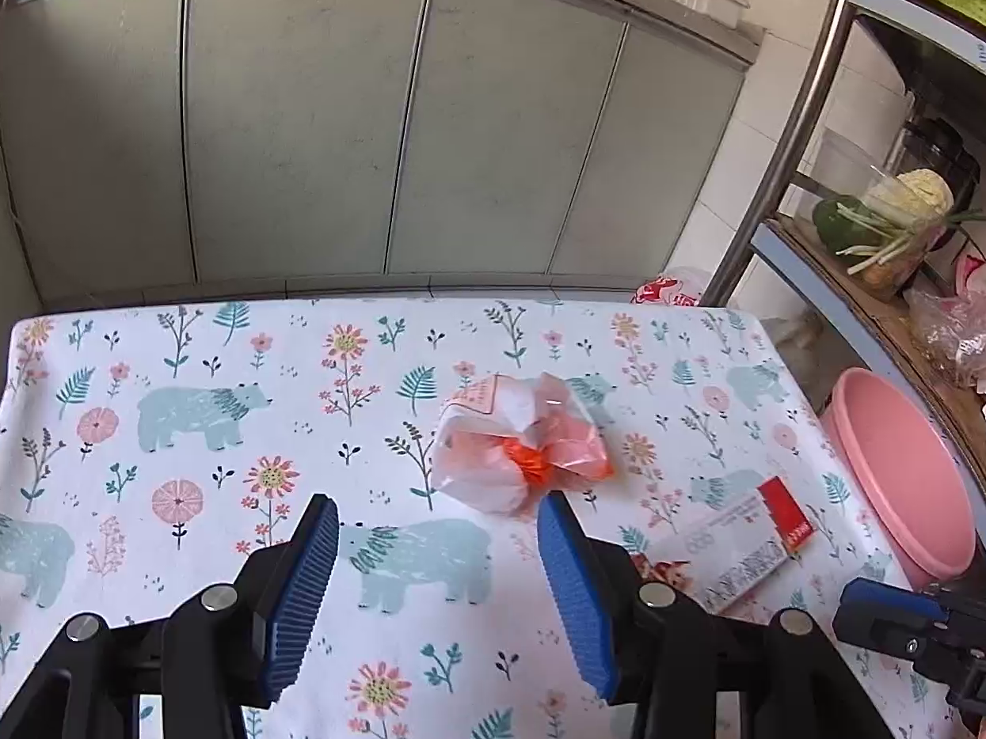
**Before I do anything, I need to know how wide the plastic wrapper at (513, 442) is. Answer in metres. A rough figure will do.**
Around 0.07 metres, I'd say.

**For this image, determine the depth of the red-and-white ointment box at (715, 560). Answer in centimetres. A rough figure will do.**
The camera is 17 centimetres from the red-and-white ointment box at (715, 560).

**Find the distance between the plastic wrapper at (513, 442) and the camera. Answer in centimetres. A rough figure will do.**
19 centimetres from the camera.

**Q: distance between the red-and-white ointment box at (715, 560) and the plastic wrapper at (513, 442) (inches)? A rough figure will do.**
Best guess: 4 inches.

